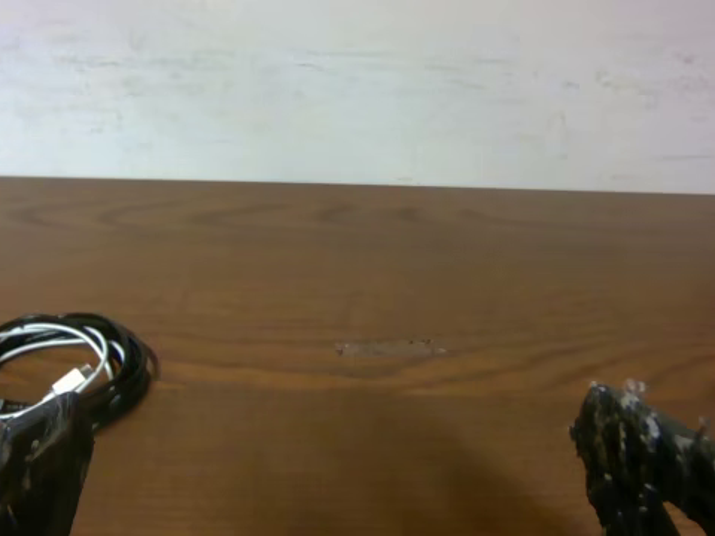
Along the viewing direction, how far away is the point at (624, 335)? about 39.2 centimeters
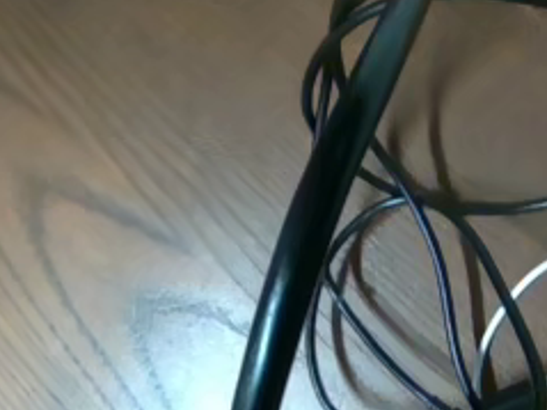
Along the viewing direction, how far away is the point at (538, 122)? about 32.2 centimeters
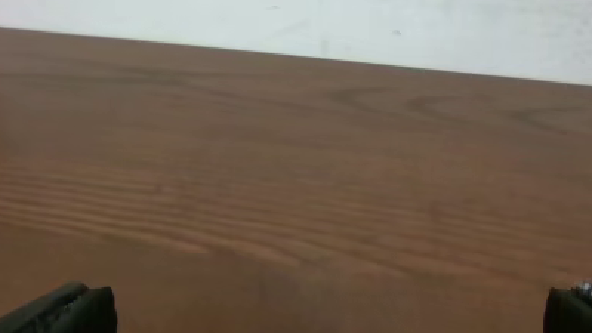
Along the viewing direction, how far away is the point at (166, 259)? about 32.8 centimeters
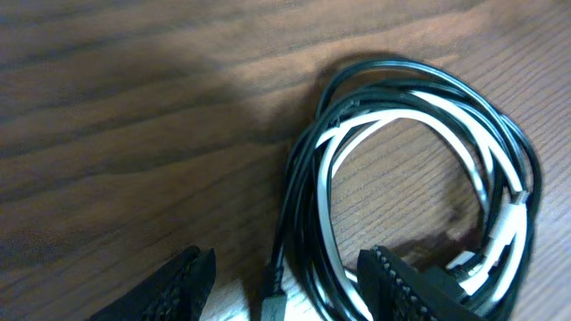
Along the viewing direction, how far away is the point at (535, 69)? about 16.7 centimeters
